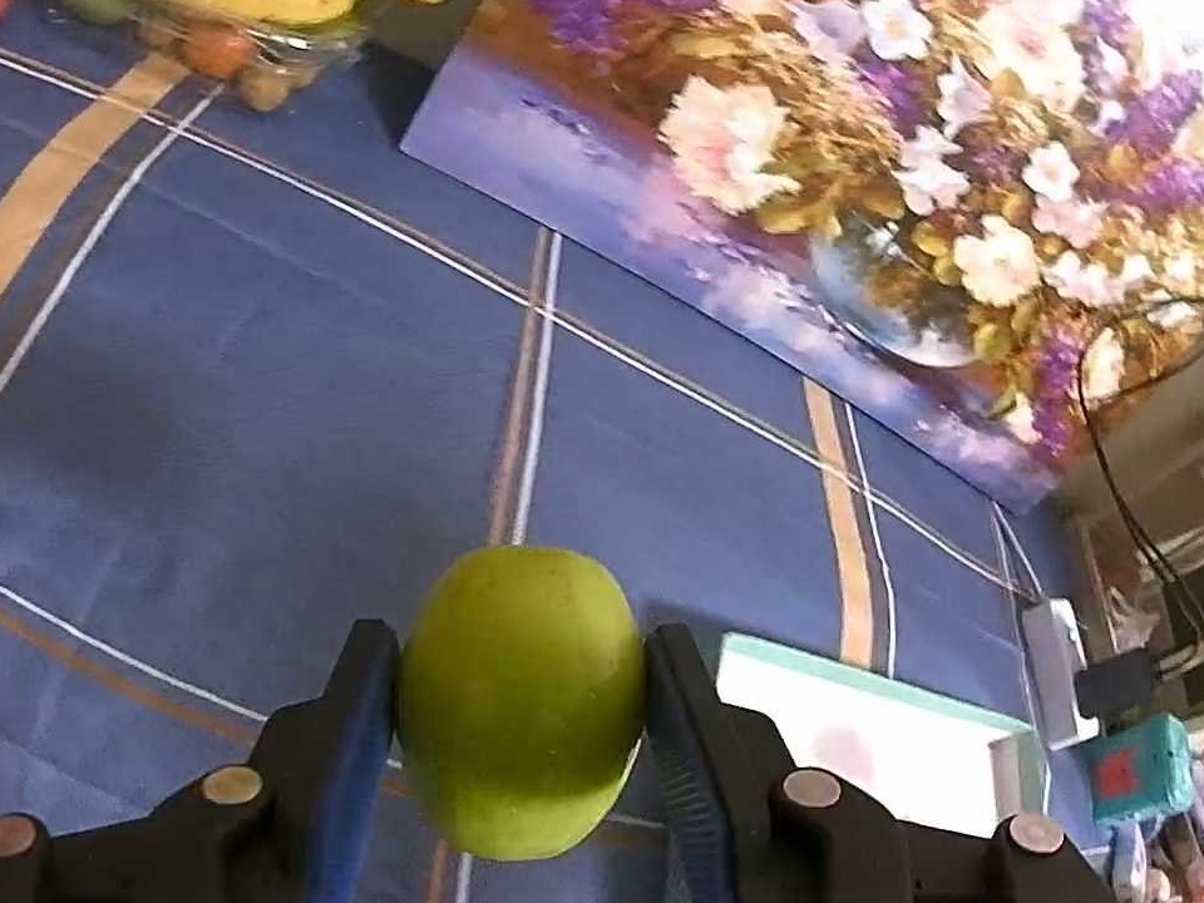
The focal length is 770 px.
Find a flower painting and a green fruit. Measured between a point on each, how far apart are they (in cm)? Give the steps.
Flower painting: pixel (843, 38), depth ≈ 33.8 cm
Green fruit: pixel (522, 666), depth ≈ 10.2 cm
Difference in the image plane ≈ 29.7 cm
Depth difference = 33.8 − 10.2 = 23.6 cm
Straight-line distance = √(difference in the image plane² + depth difference²) = √(29.7² + 23.6²) = 37.9 cm
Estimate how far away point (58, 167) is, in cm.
27.4
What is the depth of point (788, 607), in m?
0.360
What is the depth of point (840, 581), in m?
0.390
